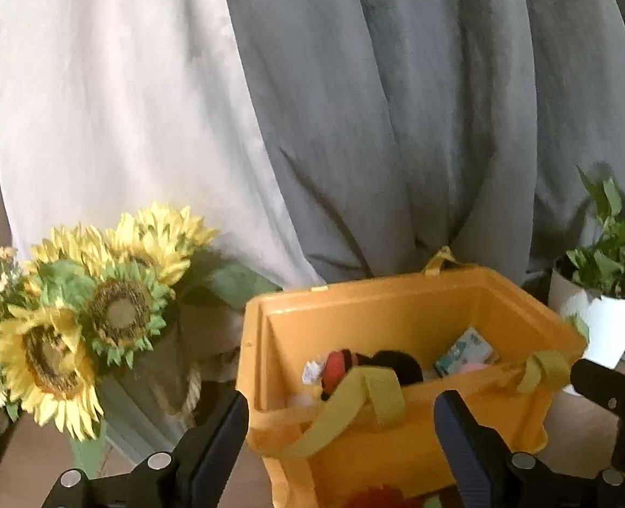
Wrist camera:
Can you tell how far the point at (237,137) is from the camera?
0.368 meters
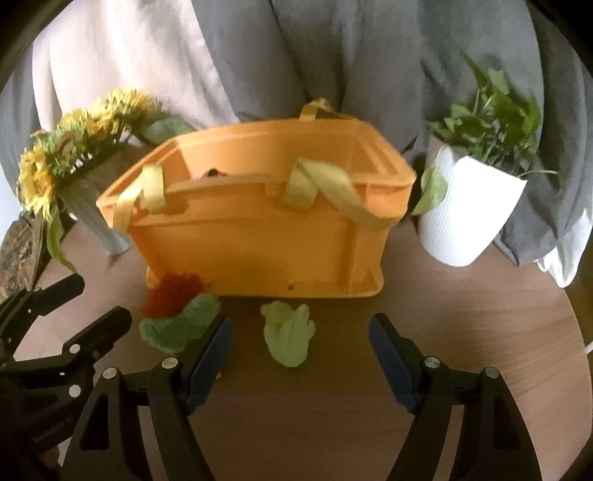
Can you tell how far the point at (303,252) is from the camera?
0.204 meters
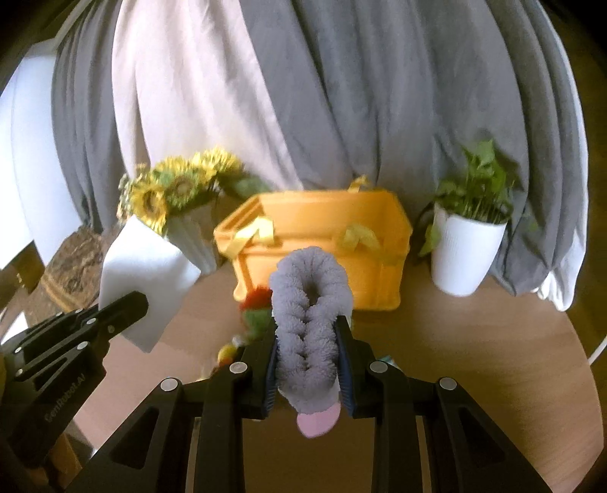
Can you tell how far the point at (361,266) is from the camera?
0.327 meters
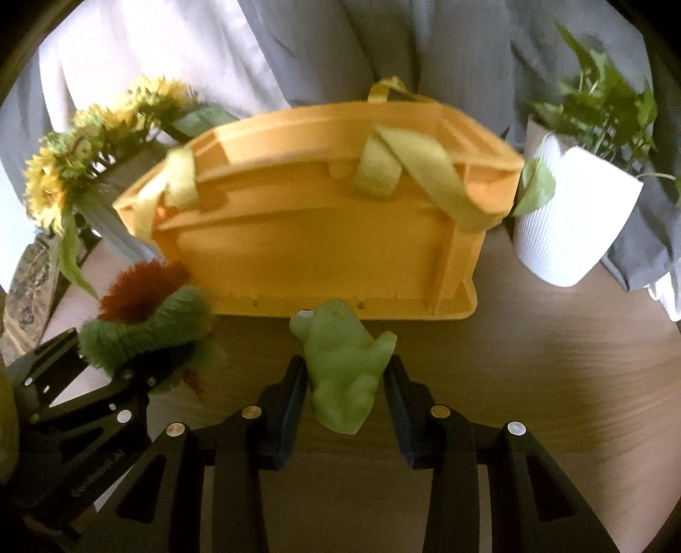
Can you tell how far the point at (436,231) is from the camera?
0.150 meters
